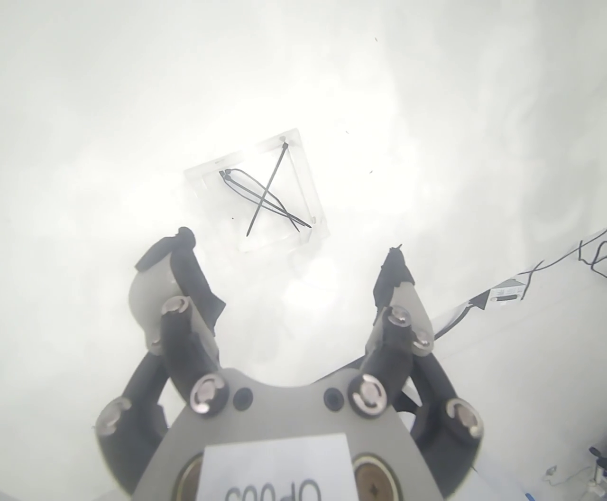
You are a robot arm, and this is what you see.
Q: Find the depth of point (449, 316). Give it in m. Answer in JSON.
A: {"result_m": 1.183}
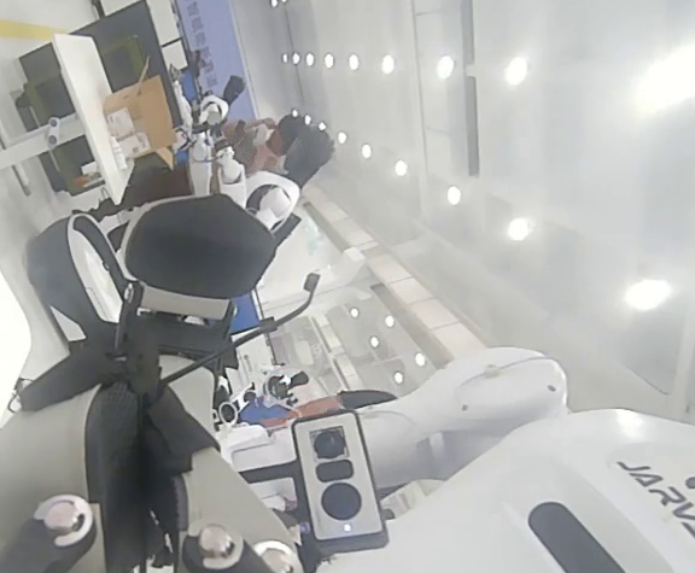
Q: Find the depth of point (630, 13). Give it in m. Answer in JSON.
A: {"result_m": 5.002}
